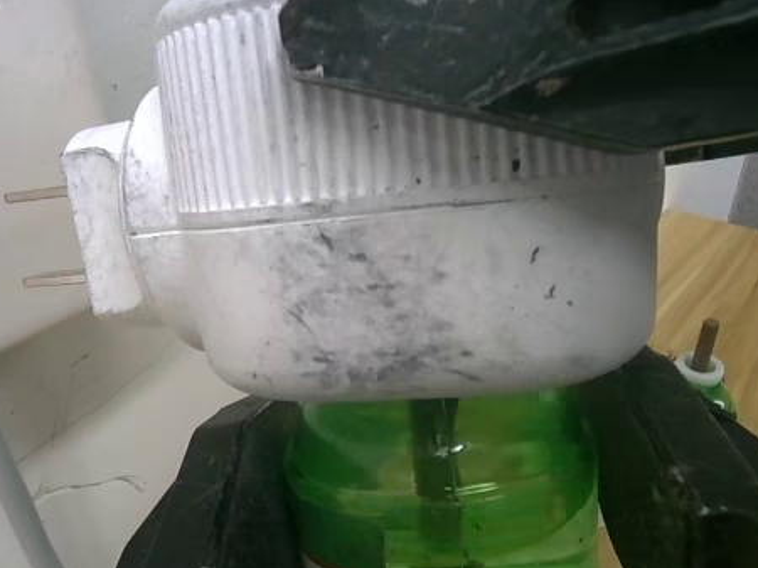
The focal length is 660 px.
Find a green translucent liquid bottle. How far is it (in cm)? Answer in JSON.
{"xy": [447, 514], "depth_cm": 7.8}
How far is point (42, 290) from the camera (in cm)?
14.3
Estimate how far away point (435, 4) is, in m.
0.053
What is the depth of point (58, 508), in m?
0.187
